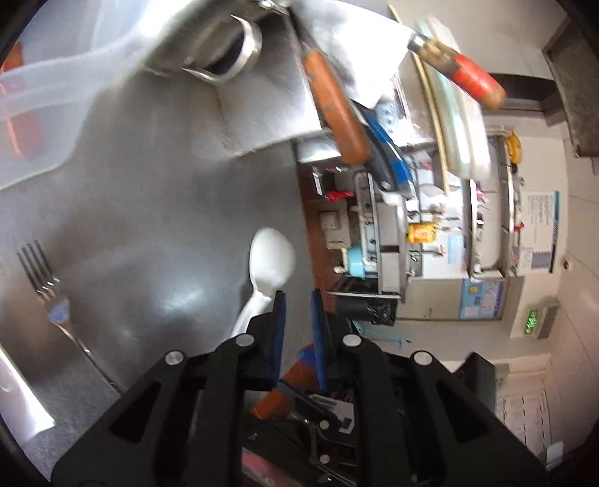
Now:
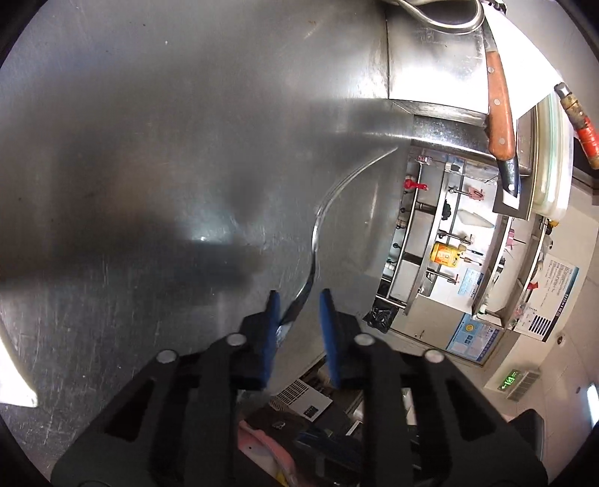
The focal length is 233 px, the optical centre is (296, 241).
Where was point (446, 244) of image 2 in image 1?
[420, 222]
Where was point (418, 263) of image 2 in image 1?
[396, 251]
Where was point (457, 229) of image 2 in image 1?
[425, 203]
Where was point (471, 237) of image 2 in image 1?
[442, 206]
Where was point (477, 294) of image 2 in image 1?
[467, 256]
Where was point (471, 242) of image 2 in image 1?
[442, 211]
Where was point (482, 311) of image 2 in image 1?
[477, 270]
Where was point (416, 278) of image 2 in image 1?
[400, 266]
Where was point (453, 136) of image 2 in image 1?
[329, 144]
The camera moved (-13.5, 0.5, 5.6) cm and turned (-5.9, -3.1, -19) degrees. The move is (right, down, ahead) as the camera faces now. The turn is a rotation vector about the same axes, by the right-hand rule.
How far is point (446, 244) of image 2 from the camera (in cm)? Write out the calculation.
Same point in image 1: (420, 222)
Lens distortion: too large to triangulate
Depth by eye ≈ 229.9 cm
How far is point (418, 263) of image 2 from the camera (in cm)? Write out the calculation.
Same point in image 1: (396, 251)
Lens distortion: too large to triangulate
Depth by eye ≈ 202.5 cm
